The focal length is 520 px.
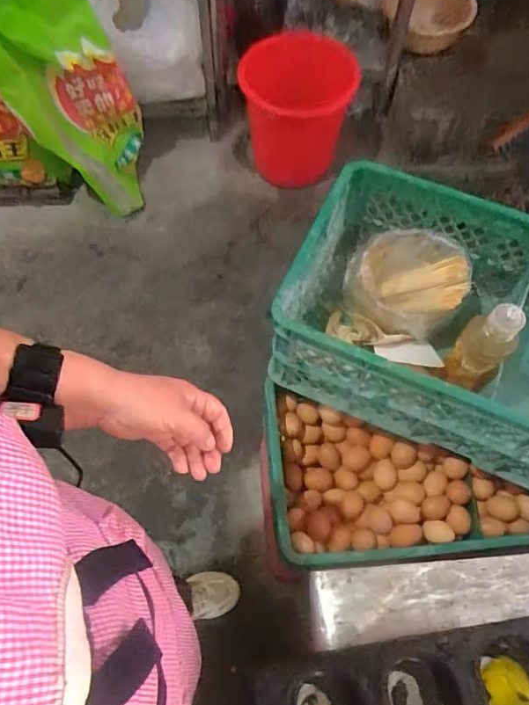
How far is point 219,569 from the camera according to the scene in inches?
49.30

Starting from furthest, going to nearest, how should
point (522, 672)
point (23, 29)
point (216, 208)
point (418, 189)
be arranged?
1. point (216, 208)
2. point (23, 29)
3. point (418, 189)
4. point (522, 672)

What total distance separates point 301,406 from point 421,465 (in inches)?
9.05

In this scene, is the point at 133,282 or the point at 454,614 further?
the point at 133,282

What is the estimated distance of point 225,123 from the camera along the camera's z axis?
1.875 metres

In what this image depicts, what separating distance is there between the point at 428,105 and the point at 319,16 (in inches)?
16.93

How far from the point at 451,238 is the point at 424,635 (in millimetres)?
600

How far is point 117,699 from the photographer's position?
0.953ft

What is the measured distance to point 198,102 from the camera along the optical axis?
177.7 centimetres

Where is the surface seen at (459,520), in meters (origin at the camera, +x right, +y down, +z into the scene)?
(0.321, 0.285, 0.827)

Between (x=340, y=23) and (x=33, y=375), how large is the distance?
1715mm

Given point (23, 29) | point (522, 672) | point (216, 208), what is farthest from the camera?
point (216, 208)

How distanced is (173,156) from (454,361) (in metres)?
1.343

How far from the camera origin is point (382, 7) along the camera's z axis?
172.8 cm

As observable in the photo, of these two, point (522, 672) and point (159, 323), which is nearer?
point (522, 672)

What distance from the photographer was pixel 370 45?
1.786m

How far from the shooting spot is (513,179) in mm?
1873

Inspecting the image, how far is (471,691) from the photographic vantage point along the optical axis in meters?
0.460

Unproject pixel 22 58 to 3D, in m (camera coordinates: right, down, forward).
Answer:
(-0.568, -0.668, 1.308)

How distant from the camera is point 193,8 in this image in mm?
1536

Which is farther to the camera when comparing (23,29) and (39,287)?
(39,287)

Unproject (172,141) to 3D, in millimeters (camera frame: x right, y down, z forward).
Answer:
(-306, -674, 1818)

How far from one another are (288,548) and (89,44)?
131.0 centimetres
